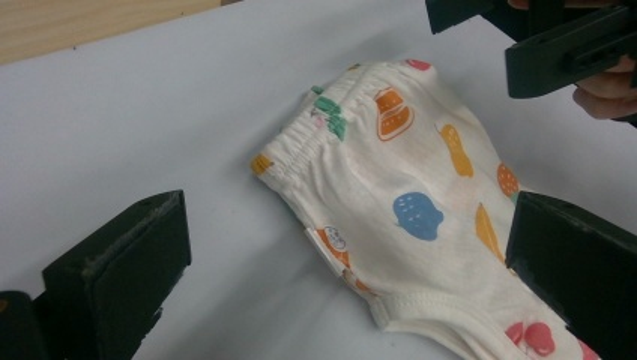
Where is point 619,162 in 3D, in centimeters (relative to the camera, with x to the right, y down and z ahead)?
(28.0, -1.5, 29.8)

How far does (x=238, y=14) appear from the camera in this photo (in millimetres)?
238

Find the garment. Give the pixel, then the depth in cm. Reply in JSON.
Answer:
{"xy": [398, 203], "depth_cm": 15.9}

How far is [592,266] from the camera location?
6.5cm

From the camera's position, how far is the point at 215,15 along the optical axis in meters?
0.23

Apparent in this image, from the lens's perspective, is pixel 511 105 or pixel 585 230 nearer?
pixel 585 230

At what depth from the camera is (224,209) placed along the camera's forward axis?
0.15 m

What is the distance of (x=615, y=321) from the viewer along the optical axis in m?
0.06

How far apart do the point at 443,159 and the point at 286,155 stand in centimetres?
9.5

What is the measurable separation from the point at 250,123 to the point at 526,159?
0.21 metres

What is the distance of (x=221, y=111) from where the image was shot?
0.608 ft

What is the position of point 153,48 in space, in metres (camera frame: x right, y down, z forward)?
(-0.098, -0.079, 0.195)

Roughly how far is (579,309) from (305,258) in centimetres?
10.6

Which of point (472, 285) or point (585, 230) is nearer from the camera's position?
point (585, 230)

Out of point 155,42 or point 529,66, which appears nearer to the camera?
point 529,66

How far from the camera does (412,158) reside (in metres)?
0.18

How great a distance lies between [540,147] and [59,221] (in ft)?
1.07

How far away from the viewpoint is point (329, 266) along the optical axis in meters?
0.14
